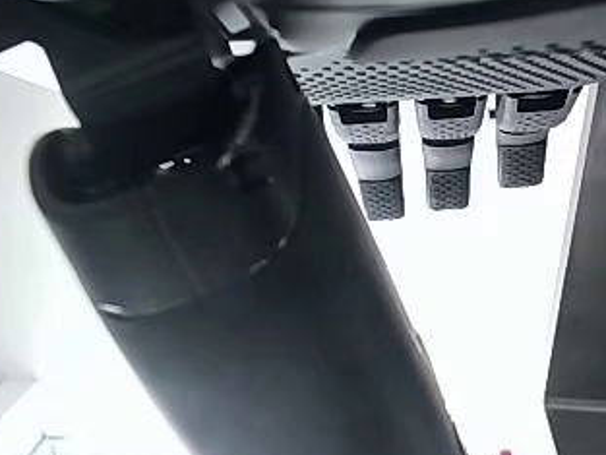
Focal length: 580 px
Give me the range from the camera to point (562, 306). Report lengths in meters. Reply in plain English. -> Looking through the camera, point (562, 306) is about 0.485 meters away.
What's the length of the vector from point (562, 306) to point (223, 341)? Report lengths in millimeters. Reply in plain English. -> Measured point to point, point (562, 306) and point (223, 341) are 487 millimeters apart.
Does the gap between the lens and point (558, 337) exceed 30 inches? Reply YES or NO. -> NO.
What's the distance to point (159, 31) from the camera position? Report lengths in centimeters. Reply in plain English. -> In camera coordinates, point (159, 31) has a depth of 5.8 centimeters.
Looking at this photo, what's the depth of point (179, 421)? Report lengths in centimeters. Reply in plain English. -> In camera coordinates, point (179, 421) has a depth of 7.1 centimeters.
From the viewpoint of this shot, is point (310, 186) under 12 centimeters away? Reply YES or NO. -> YES.
